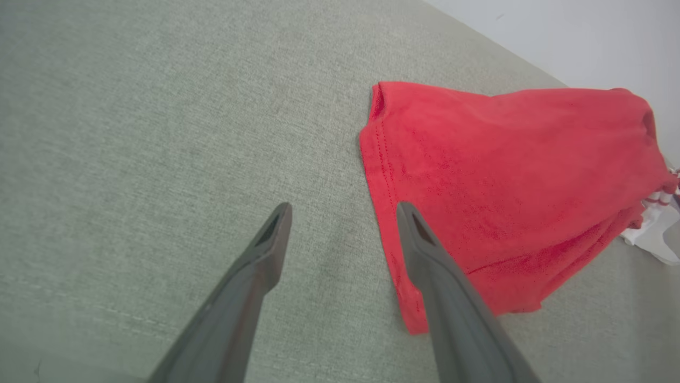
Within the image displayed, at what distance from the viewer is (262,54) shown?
0.193 m

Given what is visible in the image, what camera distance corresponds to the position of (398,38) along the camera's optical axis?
0.860ft

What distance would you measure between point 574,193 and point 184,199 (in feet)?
0.855

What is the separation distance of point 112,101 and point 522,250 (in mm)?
268

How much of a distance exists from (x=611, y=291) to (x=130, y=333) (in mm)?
349

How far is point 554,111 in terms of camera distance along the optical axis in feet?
0.739

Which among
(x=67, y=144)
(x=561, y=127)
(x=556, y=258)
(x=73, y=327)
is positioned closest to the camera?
(x=73, y=327)

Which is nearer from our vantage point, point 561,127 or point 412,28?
point 561,127

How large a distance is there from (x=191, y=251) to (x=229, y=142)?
6.7cm

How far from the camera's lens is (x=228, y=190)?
150 millimetres

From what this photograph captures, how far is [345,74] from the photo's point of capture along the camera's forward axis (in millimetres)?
210

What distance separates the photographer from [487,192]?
0.583 feet

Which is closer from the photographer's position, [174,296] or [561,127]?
[174,296]

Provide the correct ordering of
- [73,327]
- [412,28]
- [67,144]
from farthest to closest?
[412,28] → [67,144] → [73,327]

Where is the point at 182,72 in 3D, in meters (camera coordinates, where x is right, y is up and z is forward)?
(-0.101, 0.076, 0.168)

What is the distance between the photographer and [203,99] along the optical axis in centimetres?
16.5

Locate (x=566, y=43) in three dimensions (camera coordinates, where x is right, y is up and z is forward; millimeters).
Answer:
(466, 304, 522)

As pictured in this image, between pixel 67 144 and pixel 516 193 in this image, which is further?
pixel 516 193

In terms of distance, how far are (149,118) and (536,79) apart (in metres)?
0.446

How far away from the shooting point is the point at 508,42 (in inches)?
21.43

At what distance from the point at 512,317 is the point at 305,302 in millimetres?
143

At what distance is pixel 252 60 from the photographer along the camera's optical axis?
0.188 m

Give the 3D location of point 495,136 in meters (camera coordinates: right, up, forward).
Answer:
(0.115, 0.041, 0.191)
